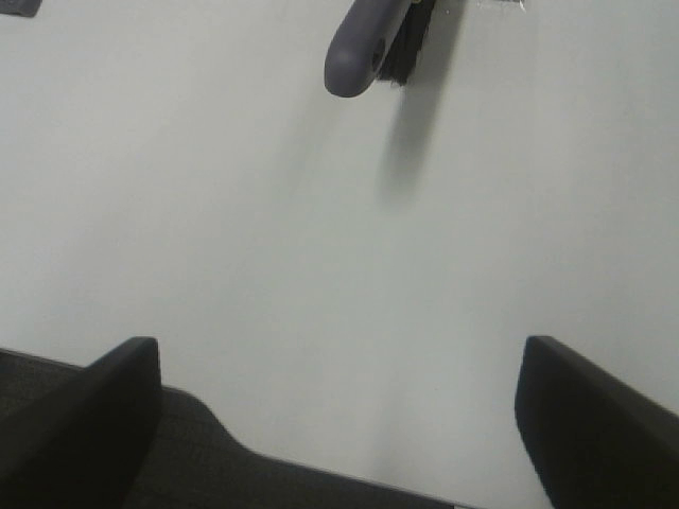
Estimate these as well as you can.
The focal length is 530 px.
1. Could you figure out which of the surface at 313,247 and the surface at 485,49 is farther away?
The surface at 485,49
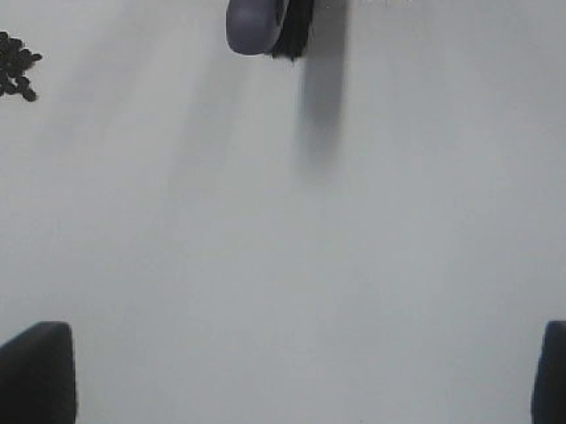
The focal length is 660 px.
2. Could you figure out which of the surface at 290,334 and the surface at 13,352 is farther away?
The surface at 290,334
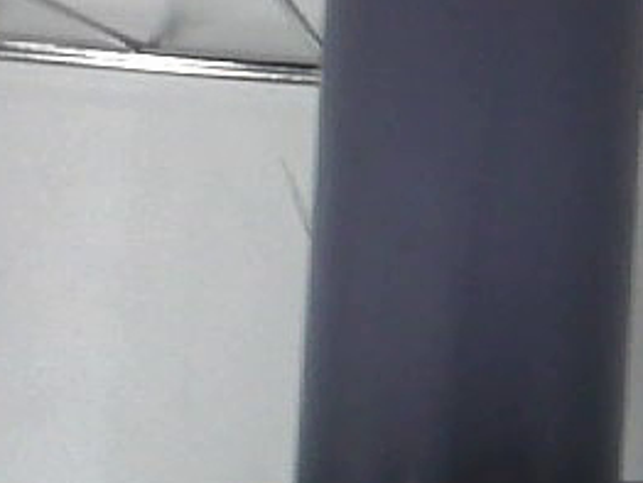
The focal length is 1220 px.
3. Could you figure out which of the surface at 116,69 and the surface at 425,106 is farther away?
The surface at 116,69
